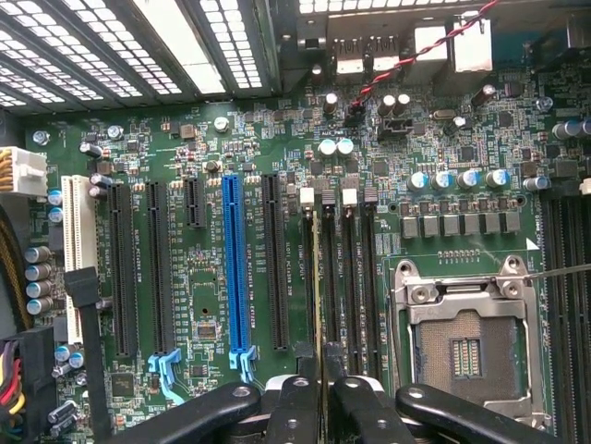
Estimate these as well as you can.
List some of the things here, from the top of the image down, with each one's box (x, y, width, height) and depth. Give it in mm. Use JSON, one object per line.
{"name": "green computer motherboard", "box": [27, 68, 564, 363], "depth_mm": 173}
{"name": "white plastic power connector", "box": [0, 146, 47, 51], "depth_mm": 179}
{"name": "white plastic power connector", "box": [579, 178, 12, 17], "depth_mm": 171}
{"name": "black flat cable", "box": [64, 266, 49, 176], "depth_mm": 176}
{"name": "black power connector", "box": [4, 327, 53, 117], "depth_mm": 183}

